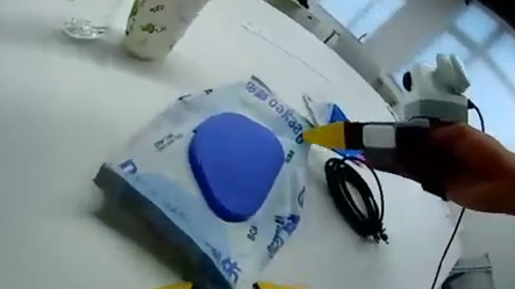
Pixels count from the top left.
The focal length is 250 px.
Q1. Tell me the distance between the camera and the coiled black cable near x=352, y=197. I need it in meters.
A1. 0.28

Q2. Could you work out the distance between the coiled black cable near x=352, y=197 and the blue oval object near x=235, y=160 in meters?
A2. 0.19

